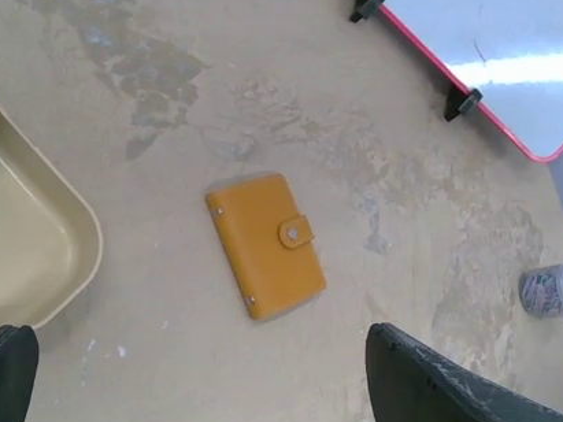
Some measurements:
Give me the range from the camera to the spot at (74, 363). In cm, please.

36.6cm

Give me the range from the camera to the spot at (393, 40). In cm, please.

66.2cm

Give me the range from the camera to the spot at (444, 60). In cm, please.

64.9cm

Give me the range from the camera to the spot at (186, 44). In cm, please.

49.2cm

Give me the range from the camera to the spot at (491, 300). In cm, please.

64.5cm

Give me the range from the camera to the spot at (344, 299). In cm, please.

52.1cm

